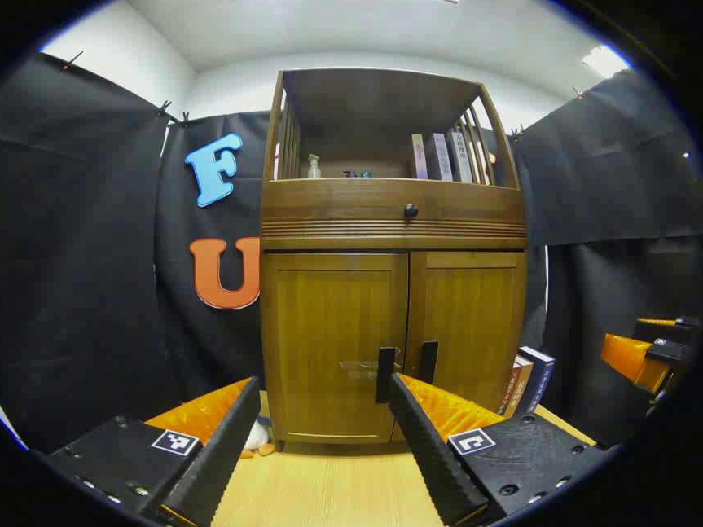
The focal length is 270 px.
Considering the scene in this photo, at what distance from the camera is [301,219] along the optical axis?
45.2 cm

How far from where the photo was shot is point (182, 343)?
832 millimetres

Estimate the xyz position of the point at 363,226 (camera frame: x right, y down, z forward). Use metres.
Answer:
(0.022, -0.073, 0.456)

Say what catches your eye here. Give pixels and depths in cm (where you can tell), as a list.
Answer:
- drawer knob [410,210]: 45.4 cm
- pale wooden table [334,490]
- bottle [313,166]: 74.5 cm
- cabinet [393,254]: 46.1 cm

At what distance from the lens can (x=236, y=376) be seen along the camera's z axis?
0.862 meters

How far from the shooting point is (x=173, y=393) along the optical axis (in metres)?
0.745

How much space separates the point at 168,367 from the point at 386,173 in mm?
1160

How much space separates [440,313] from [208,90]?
1530mm

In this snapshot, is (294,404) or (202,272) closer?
(294,404)

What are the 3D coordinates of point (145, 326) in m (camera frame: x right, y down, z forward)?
(-0.729, 0.256, 0.691)

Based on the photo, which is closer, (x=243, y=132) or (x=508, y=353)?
(x=508, y=353)

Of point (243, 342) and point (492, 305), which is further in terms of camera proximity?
point (243, 342)

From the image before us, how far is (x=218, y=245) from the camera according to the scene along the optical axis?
86.3cm

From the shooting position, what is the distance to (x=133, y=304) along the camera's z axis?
0.654m

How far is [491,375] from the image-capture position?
0.477 m

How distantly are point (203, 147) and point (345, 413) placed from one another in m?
1.144

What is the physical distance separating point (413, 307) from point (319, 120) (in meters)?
0.714

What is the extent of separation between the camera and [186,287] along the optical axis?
2.734ft
